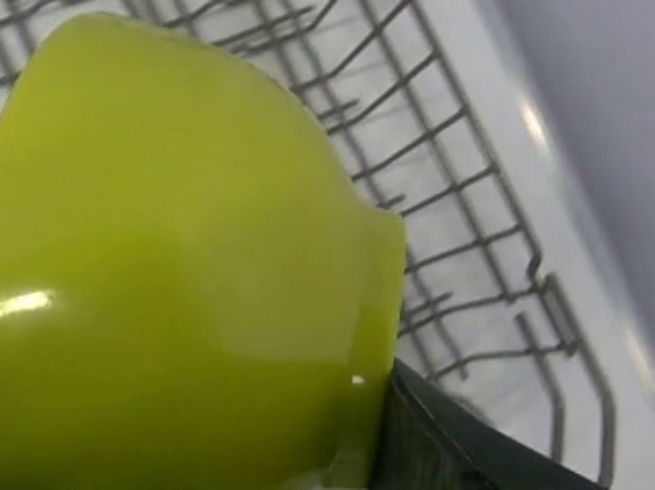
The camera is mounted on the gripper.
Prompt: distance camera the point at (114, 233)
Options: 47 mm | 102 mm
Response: 102 mm

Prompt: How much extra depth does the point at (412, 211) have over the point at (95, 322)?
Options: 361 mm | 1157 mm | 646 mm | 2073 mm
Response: 361 mm

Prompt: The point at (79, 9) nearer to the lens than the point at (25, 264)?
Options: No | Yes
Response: No

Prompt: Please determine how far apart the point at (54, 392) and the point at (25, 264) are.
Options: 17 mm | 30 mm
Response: 17 mm

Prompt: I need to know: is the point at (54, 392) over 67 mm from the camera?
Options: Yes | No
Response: Yes

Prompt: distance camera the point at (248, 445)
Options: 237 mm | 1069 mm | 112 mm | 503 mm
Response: 112 mm

